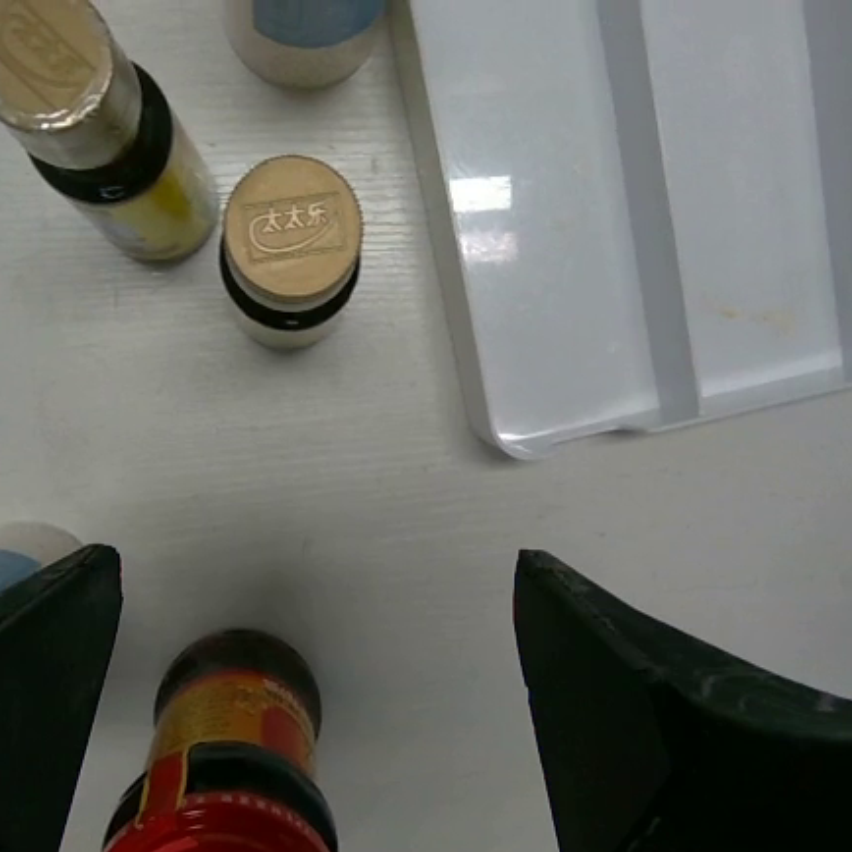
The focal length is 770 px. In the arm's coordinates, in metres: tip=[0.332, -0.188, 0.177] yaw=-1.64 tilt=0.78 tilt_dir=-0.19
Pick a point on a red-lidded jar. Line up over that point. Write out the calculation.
Red-lidded jar: at (218, 845)
Going straight down, the gripper lands at: (283, 475)
Gap right in the picture: about -0.021 m
Gap up in the picture: about -0.078 m
Picture right, in the arm's axes = (cos(yaw), sin(yaw)) = (cos(-1.64), sin(-1.64)) = (-0.069, -0.998)
Picture up, in the arm's axes = (-sin(yaw), cos(yaw)) = (0.998, -0.069)
Move = gap right * picture right + gap up * picture up = -0.021 * (-0.069, -0.998) + (-0.078) * (0.998, -0.069) = (-0.076, 0.026) m
Target = tip + move = (0.332, -0.188) + (-0.076, 0.026) = (0.256, -0.162) m
Distance to move = sqrt((-0.076)^2 + 0.026^2) = 0.080 m
Lined up before the move (within 0.02 m)? 0.080 >= 0.02, so no
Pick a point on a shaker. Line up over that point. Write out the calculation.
Shaker: at (303, 30)
Going straight down, the gripper lands at: (283, 475)
Gap right in the picture: about 0.005 m
Gap up in the picture: about 0.144 m
Picture right, in the arm's axes = (cos(yaw), sin(yaw)) = (cos(-1.64), sin(-1.64)) = (-0.069, -0.998)
Picture up, in the arm's axes = (-sin(yaw), cos(yaw)) = (0.998, -0.069)
Move = gap right * picture right + gap up * picture up = 0.005 * (-0.069, -0.998) + 0.144 * (0.998, -0.069) = (0.143, -0.015) m
Target = tip + move = (0.332, -0.188) + (0.143, -0.015) = (0.475, -0.203) m
Distance to move = sqrt(0.143^2 + (-0.015)^2) = 0.144 m
Lined up before the move (within 0.02 m)? 0.144 >= 0.02, so no
